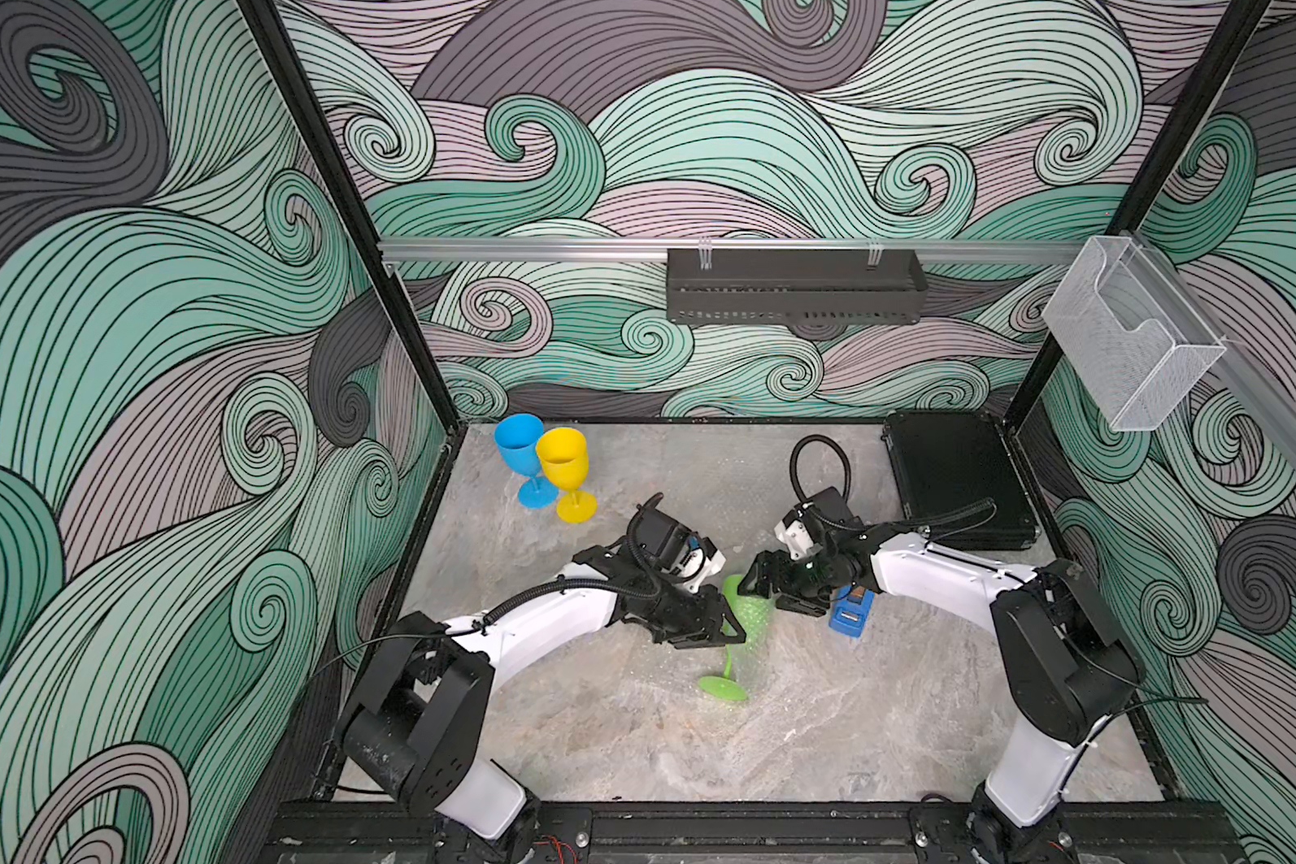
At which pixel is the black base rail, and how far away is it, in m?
(754, 827), 0.764 m
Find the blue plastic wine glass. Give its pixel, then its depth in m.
(520, 435), 1.017 m
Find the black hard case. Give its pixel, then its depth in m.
(980, 498), 0.634 m
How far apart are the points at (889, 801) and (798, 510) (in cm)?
40.2
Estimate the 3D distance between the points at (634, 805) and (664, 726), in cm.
10.6
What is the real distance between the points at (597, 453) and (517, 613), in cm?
69.0
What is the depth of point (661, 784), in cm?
79.7
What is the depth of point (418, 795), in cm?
43.1
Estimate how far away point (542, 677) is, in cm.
89.4
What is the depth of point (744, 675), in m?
0.83
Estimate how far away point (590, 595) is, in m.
0.59
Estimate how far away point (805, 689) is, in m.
0.88
